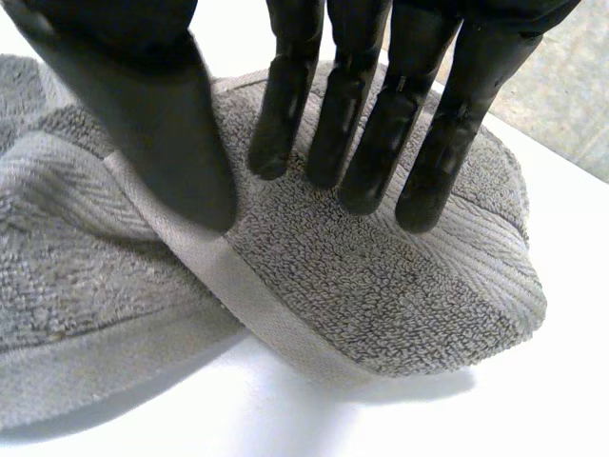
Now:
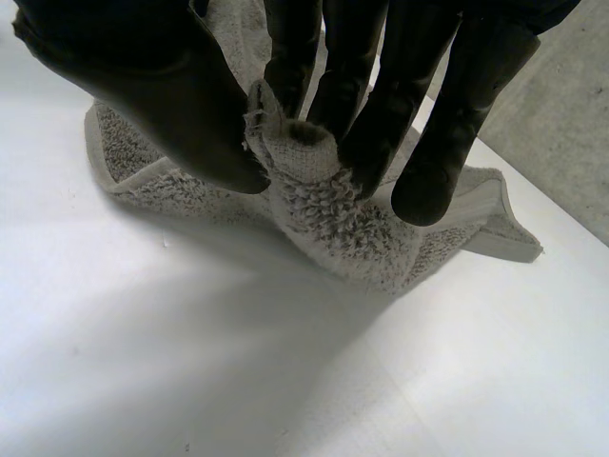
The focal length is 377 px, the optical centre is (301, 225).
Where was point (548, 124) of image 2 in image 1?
out of view
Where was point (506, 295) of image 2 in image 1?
out of view
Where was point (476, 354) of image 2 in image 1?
out of view
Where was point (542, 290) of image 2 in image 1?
out of view
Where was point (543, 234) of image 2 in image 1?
out of view
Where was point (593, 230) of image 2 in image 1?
out of view
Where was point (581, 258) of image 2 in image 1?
out of view
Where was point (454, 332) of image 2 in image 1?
out of view
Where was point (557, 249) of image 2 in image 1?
out of view
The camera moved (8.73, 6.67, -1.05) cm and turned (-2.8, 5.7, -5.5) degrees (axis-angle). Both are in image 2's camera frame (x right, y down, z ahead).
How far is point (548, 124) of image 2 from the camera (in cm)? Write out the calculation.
In image 1: out of view, so can't triangulate
Depth ≈ 58.8 cm
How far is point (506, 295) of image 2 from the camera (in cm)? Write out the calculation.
In image 1: out of view, so can't triangulate
Depth ≈ 34.8 cm
